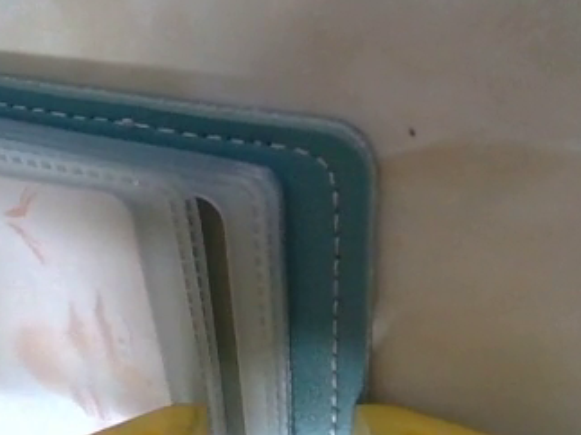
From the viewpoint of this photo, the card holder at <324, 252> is 82 millimetres away.
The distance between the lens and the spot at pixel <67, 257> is 91 millimetres.
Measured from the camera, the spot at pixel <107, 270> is 89 millimetres away.
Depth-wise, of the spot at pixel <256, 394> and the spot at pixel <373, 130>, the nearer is the spot at pixel <373, 130>.
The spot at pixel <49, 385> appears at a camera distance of 106 millimetres.
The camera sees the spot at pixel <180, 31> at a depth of 76 millimetres.
